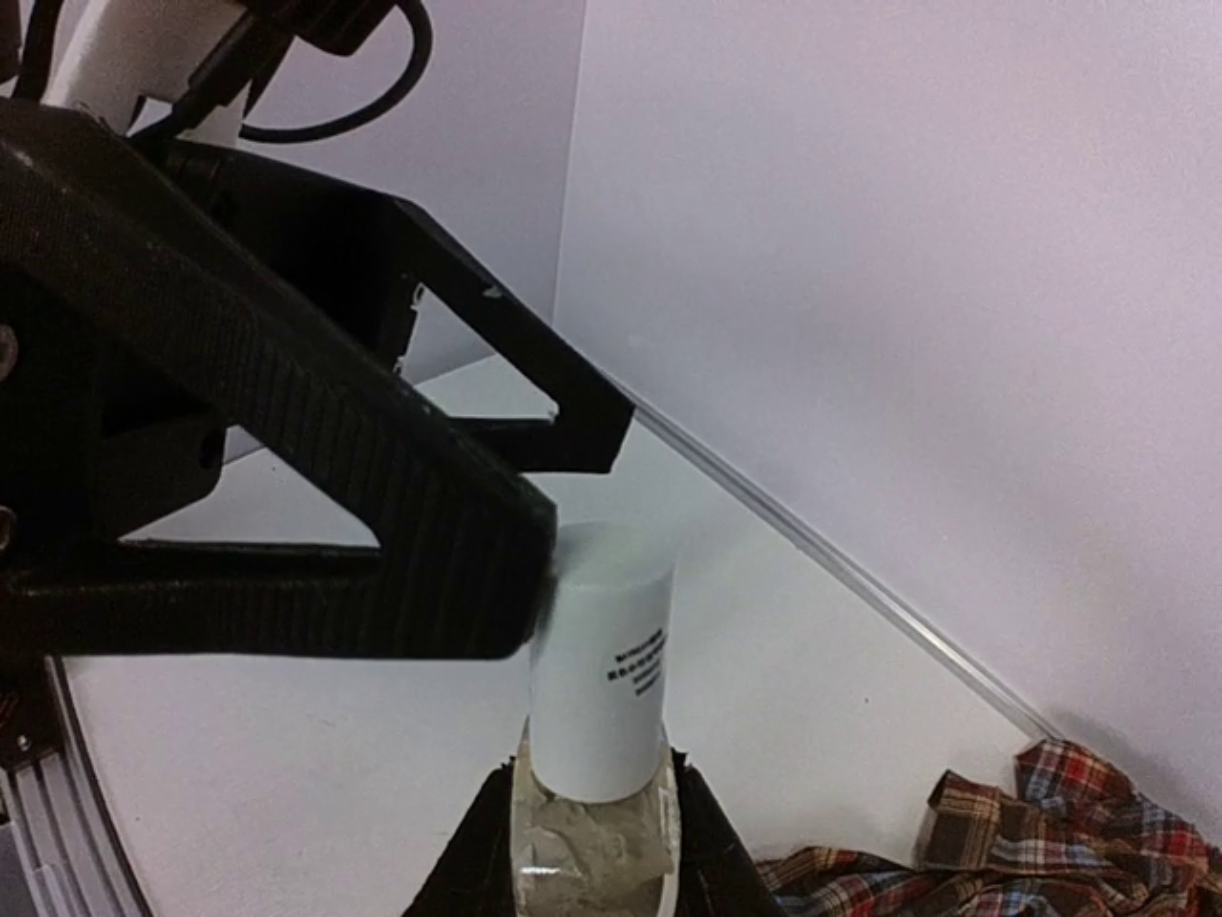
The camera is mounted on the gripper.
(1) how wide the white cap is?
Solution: around 1.4 centimetres
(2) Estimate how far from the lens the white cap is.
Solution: around 6.4 centimetres
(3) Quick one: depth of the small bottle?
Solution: around 7.2 centimetres
